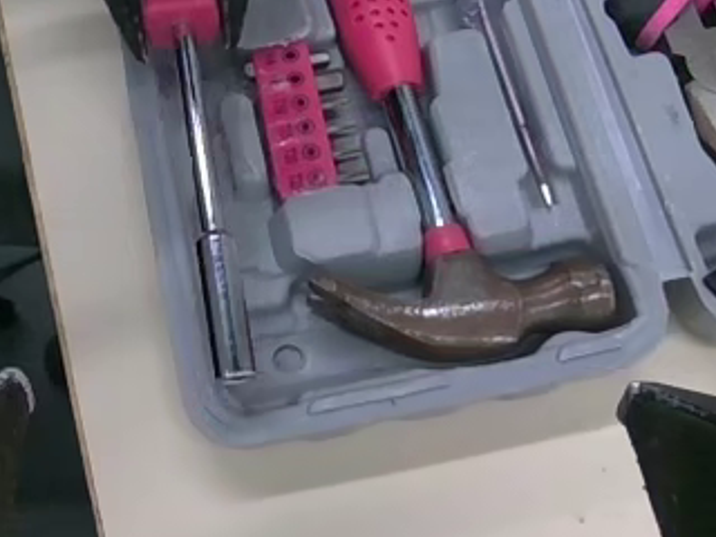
Q1. Between point (649, 323) and the case at pixel (399, 399), what's the distance (centimeters)?
A1. 6.1 cm.

Q2. Please determine whether the case at pixel (399, 399) is closer to the camera than point (421, 5).
A2. Yes.

Q3. Check: point (607, 157) nearer than 10 cm to camera?
A3. No.

Q4. Q: distance between point (139, 57) and point (658, 247) (centimeters)?
A4. 13.8 cm.

